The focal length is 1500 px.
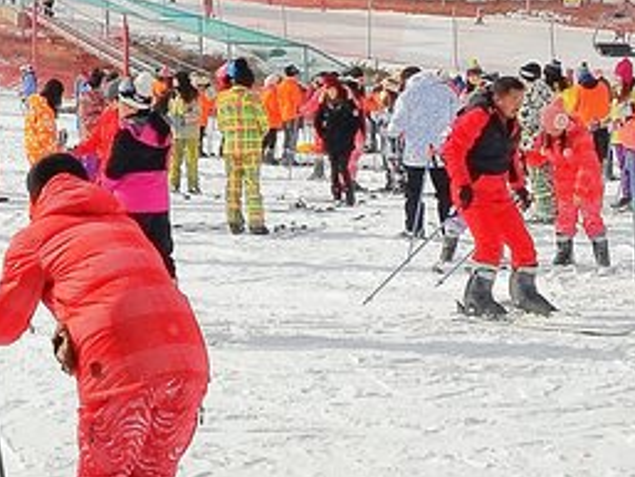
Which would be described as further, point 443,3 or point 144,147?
point 443,3

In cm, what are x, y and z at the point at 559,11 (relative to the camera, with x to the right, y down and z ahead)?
(730, -691, 4626)

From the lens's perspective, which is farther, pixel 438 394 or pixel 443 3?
pixel 443 3

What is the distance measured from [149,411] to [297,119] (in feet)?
59.7

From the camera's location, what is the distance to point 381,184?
19180 mm

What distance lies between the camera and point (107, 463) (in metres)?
3.91

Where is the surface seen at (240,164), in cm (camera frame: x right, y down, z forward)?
(-67, -65, 1324)

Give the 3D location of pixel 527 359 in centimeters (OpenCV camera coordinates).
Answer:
(106, 61, 794)

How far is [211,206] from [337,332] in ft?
23.4

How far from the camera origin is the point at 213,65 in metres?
35.2

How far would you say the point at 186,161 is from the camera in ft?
54.4

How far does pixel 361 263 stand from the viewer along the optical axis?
1172 centimetres

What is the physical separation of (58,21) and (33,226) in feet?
107

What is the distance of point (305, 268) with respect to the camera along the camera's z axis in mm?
11384

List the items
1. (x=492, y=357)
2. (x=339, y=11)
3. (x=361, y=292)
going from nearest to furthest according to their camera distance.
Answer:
(x=492, y=357), (x=361, y=292), (x=339, y=11)

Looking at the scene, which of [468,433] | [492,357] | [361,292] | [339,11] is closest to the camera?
[468,433]

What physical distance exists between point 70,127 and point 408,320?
16.9 metres

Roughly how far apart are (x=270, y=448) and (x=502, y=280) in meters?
4.77

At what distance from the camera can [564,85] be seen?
15221mm

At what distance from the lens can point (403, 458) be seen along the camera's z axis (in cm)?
609

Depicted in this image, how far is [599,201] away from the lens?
1139cm

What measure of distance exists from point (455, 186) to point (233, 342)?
65.9 inches
